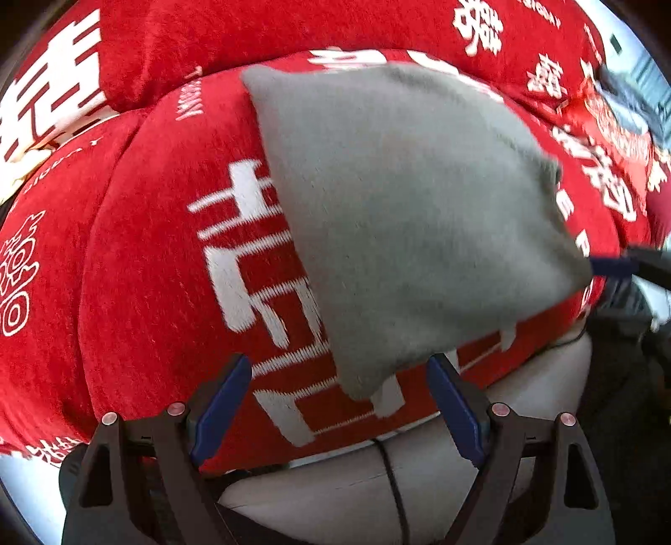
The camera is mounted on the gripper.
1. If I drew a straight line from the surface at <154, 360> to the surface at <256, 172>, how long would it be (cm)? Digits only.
14.9
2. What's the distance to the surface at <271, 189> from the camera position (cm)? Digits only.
16.2
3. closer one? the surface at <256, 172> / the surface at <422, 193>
surface at <422, 193>
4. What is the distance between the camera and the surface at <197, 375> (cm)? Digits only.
13.7
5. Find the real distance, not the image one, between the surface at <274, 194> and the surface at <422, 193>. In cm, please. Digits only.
9.4
